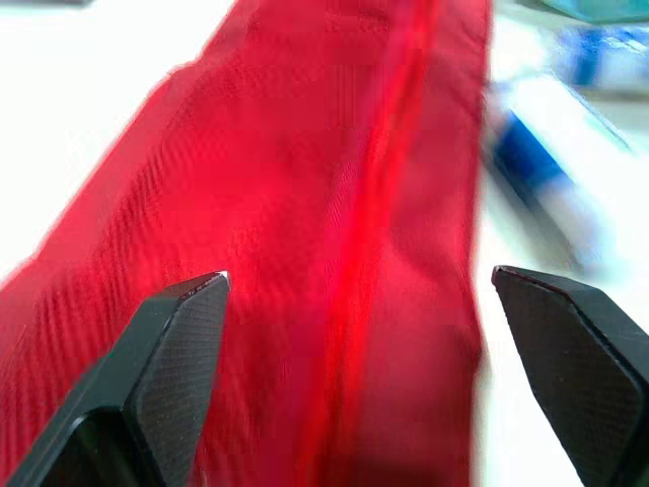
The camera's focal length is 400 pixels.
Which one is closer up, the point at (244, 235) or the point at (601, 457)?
point at (601, 457)
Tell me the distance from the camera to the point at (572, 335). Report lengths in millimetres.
70
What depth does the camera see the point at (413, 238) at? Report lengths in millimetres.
142
